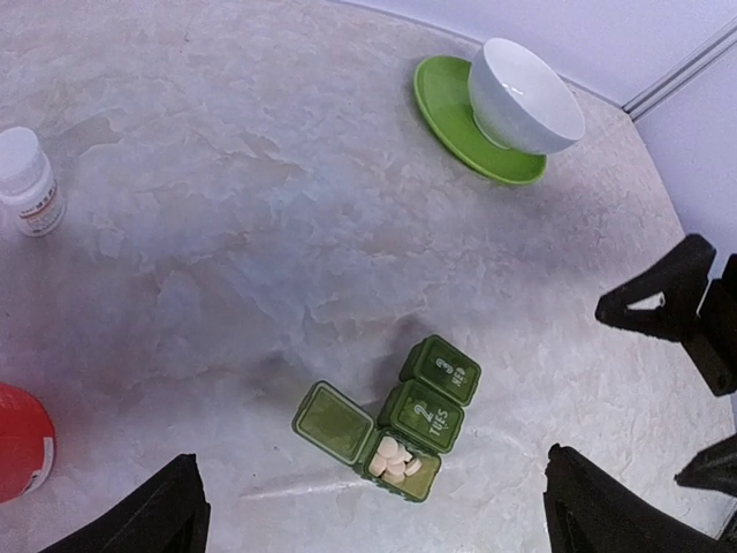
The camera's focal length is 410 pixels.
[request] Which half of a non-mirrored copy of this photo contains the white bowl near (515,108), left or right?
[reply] right
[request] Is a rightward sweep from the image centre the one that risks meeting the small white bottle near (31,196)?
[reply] no
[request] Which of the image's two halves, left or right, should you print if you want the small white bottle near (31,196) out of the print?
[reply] right
